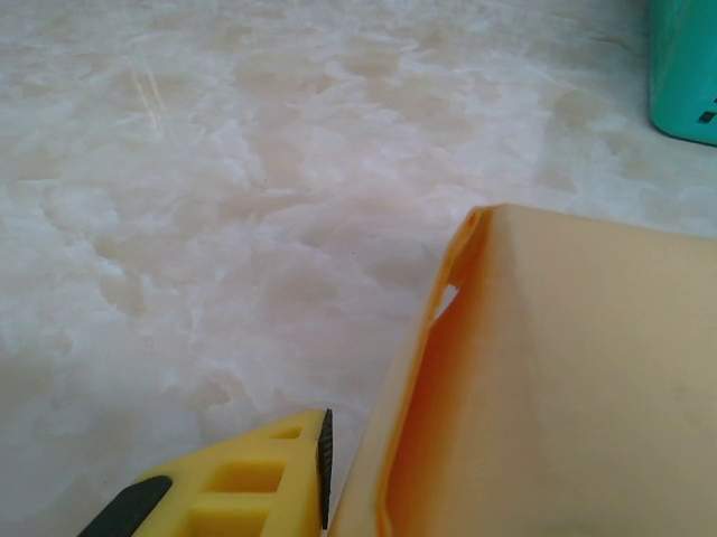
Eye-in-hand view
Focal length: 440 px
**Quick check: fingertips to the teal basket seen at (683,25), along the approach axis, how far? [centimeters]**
17.1

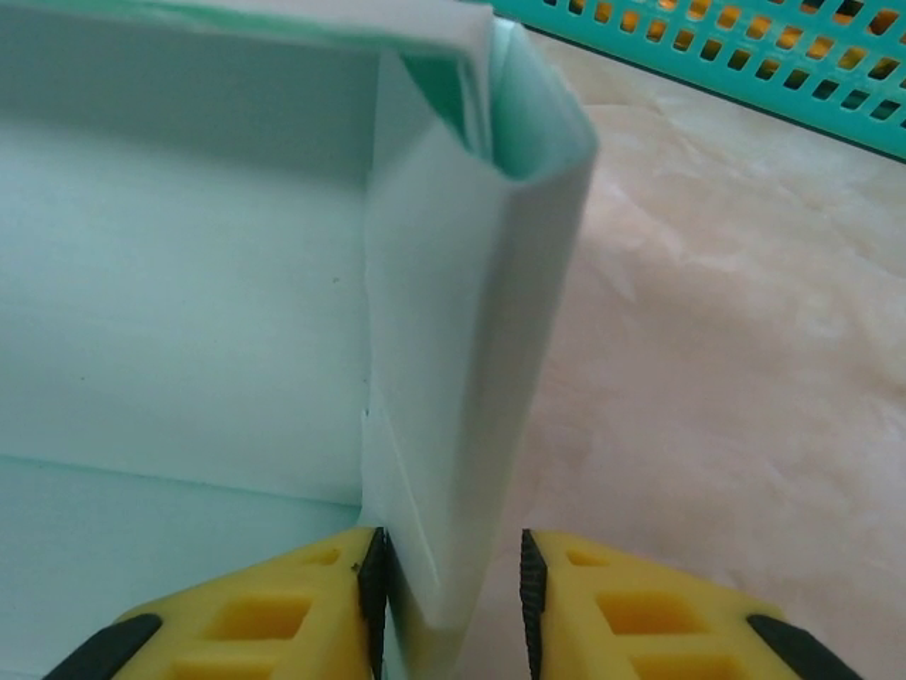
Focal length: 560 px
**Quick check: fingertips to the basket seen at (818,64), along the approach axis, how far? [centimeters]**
14.5

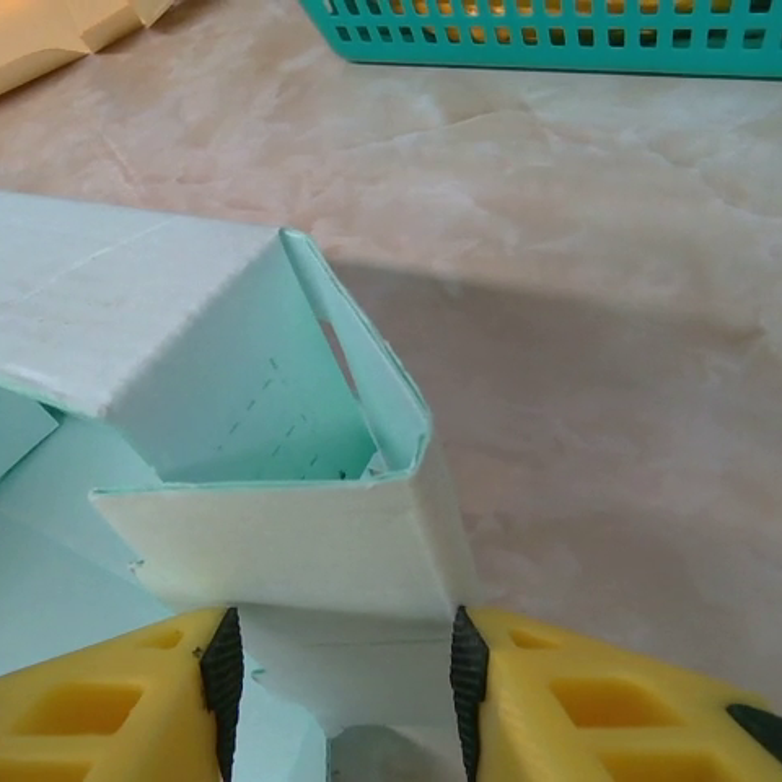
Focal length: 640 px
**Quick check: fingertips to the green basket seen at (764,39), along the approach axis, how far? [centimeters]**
16.1

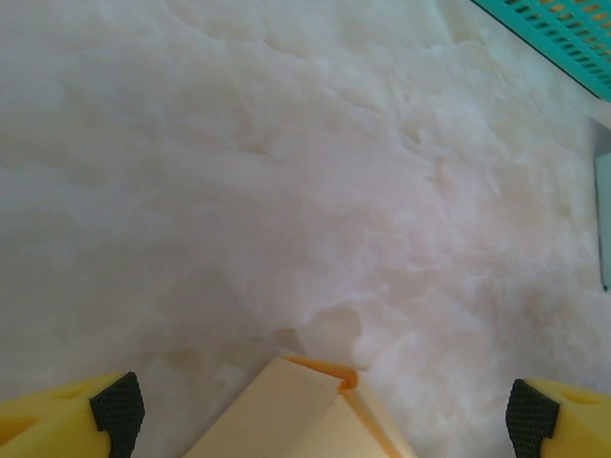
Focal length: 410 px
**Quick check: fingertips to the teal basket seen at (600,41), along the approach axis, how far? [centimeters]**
21.3

